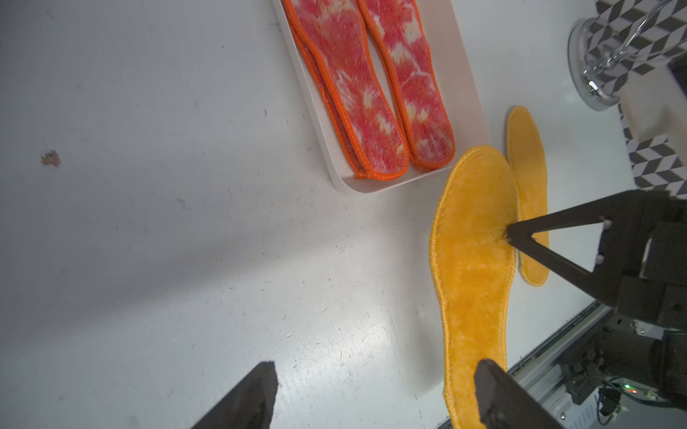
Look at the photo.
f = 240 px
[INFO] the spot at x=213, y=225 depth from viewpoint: 206 millimeters.
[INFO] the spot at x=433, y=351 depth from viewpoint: 273 millimeters.
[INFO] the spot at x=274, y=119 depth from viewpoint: 230 millimeters.
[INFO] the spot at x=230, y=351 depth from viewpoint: 204 millimeters.
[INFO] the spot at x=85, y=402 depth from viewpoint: 170 millimeters.
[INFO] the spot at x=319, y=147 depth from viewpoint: 242 millimeters.
